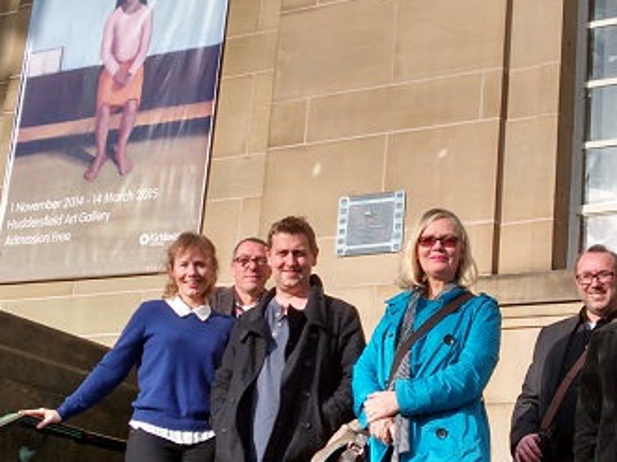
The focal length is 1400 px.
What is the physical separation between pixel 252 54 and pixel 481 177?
220 cm

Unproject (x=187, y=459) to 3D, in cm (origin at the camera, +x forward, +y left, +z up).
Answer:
(605, 52, -99)

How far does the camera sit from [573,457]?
5714 millimetres

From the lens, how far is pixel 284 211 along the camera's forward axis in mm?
8900

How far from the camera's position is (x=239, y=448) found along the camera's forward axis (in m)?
5.76

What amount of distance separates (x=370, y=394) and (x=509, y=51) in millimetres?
3653

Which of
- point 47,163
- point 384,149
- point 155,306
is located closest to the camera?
point 155,306

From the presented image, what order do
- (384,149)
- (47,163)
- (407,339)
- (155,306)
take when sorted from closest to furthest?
(407,339) → (155,306) → (384,149) → (47,163)

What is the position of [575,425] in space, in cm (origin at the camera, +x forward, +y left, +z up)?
(549, -106, -77)

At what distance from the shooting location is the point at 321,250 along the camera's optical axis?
8689 mm

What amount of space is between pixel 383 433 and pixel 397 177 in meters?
3.48

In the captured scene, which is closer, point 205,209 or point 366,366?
point 366,366

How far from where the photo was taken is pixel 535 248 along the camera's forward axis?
7.91 m

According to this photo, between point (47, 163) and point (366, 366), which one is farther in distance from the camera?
point (47, 163)

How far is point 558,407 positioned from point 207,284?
170 cm

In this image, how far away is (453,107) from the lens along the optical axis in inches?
333

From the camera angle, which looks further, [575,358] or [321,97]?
[321,97]

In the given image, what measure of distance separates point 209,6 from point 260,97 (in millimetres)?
916

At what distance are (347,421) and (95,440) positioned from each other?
1.53 meters

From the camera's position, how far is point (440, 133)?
8.44m

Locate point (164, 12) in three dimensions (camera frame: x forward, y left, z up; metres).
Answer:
(10.12, 1.02, 1.56)

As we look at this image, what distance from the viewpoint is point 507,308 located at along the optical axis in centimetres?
775

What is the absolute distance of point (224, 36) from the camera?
981 centimetres
